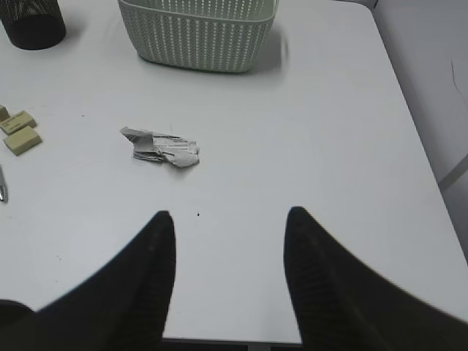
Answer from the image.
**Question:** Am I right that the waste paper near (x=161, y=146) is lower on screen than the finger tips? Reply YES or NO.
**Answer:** NO

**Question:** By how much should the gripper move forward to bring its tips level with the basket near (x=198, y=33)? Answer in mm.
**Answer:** 371 mm

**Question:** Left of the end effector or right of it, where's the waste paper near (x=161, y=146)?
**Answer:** left

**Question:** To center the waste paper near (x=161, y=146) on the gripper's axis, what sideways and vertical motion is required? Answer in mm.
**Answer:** left by 75 mm, down by 78 mm

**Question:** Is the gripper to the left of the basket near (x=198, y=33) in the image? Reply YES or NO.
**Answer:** NO

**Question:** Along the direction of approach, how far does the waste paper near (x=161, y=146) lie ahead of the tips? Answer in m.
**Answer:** 0.280 m

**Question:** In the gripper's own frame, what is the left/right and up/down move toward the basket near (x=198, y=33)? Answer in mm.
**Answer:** left by 34 mm, up by 35 mm

